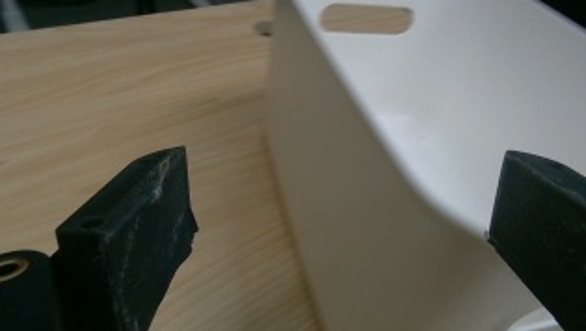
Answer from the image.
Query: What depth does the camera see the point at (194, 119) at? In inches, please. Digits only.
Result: 14.3
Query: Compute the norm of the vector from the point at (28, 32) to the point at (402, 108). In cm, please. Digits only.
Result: 39.7
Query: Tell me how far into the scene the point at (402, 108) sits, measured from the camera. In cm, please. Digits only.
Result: 39.4
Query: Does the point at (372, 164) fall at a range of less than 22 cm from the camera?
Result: Yes.
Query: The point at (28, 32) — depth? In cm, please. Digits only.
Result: 43.0
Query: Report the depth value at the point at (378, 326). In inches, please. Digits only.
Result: 7.0
